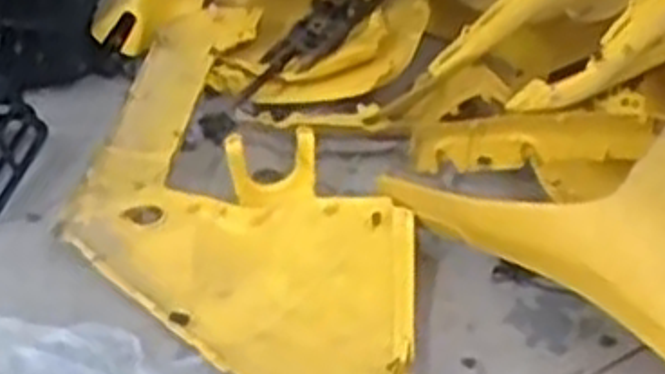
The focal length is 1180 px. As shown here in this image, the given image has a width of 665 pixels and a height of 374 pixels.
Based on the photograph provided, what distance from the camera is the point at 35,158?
62.26 inches

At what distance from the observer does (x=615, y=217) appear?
1.147 metres

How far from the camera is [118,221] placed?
147.1 cm

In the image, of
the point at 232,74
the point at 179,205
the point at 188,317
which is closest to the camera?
the point at 188,317

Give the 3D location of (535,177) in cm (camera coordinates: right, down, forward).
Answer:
(25.6, -1.1, 147.2)

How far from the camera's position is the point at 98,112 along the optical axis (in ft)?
5.460

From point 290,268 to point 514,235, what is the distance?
0.938ft

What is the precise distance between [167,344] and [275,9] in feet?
2.341

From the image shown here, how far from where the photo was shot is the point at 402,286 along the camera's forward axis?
4.270ft

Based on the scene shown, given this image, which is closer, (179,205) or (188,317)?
(188,317)

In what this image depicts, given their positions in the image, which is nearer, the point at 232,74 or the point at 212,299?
the point at 212,299

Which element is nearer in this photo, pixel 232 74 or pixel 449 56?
pixel 449 56

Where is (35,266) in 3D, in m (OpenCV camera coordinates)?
(-0.357, 0.096, 1.434)

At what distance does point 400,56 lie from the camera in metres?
1.622

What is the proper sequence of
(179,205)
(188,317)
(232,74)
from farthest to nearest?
(232,74), (179,205), (188,317)

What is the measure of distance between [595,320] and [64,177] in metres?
0.695

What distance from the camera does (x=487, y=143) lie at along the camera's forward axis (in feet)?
4.874

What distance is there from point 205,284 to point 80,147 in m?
0.332

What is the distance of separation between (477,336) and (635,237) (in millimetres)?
229

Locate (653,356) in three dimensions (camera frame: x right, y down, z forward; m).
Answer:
(0.333, 0.176, 1.199)

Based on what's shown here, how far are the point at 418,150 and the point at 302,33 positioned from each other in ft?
1.094

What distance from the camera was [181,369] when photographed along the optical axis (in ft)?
4.065

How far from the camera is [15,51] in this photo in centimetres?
170.7
